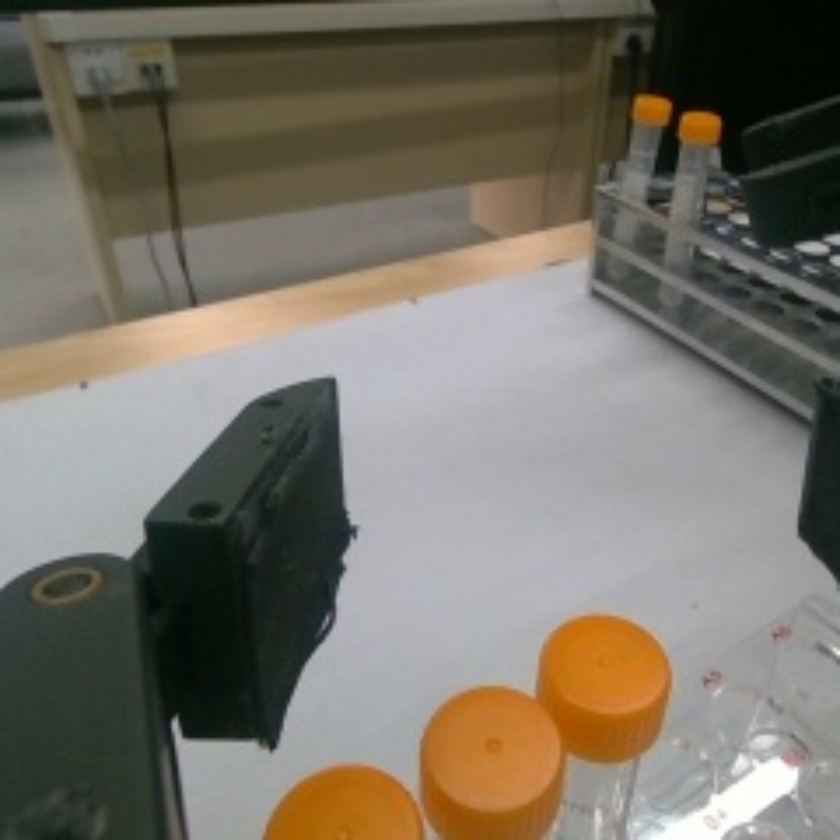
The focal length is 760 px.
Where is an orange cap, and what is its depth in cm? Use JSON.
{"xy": [603, 663], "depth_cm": 11.8}
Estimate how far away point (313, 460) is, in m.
0.091
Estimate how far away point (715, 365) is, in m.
0.438
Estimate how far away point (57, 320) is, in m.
1.919
